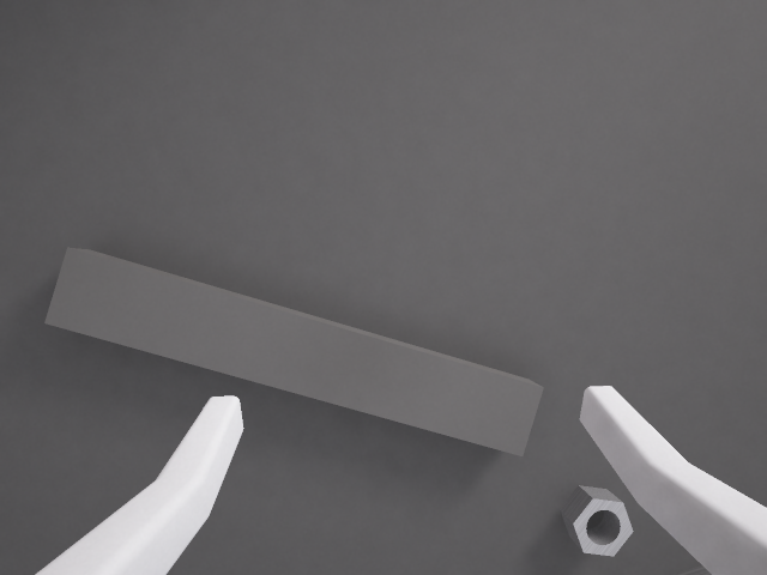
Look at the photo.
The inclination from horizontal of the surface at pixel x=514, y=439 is 0 deg.
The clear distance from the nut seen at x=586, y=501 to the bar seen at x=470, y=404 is 4.1 cm.
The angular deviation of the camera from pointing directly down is 5 deg.
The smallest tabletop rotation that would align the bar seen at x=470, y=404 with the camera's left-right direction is 17 deg.
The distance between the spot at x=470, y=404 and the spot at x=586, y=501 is 7.5 cm.
